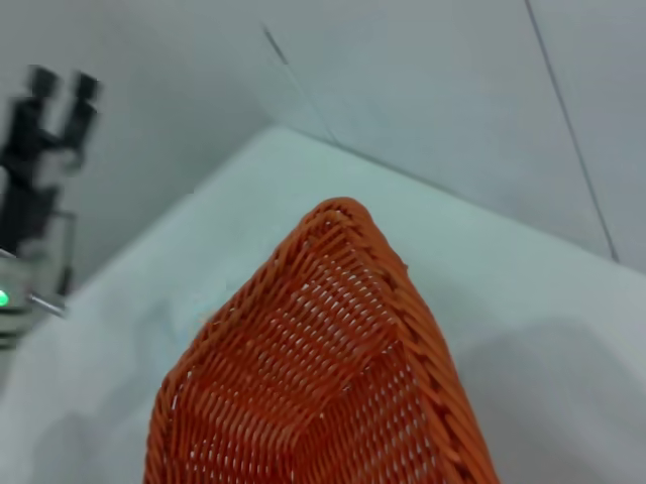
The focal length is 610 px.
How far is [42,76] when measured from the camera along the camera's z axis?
469 mm

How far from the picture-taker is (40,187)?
0.508 metres

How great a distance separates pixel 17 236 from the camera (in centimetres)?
50.7

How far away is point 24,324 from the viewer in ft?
1.779

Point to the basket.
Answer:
(313,403)

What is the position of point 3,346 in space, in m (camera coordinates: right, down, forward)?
(-0.277, 0.088, 0.524)

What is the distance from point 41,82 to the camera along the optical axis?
470 mm

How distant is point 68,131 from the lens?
0.527 m

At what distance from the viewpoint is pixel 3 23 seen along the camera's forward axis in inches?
34.42

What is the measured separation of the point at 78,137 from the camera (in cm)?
53.3
